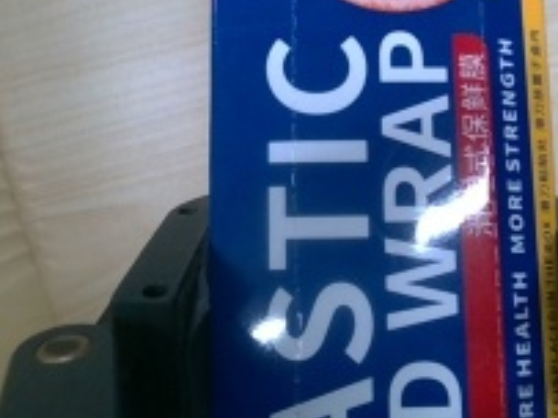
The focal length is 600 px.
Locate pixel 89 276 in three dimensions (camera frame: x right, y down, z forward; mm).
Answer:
(-84, 30, 272)

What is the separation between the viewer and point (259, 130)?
8.8cm

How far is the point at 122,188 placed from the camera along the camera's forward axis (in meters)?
0.273

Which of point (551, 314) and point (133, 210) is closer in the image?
point (551, 314)

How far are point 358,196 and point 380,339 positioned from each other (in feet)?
0.068

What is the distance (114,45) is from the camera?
0.268 meters

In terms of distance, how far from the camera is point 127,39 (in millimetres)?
269

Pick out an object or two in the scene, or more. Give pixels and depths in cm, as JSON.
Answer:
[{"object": "plastic wrap box", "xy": [375, 213], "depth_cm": 8.6}]

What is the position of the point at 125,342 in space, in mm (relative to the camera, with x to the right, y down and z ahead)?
(-19, 16, 74)

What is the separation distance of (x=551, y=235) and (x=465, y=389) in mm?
26

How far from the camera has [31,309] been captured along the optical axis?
0.241 metres

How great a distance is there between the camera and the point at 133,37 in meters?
0.269

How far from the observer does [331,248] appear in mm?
86

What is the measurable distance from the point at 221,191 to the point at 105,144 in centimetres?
19.7

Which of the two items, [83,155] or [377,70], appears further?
[83,155]

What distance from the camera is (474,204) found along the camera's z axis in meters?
0.086

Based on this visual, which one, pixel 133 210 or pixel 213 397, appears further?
pixel 133 210

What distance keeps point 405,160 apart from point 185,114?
0.201 metres
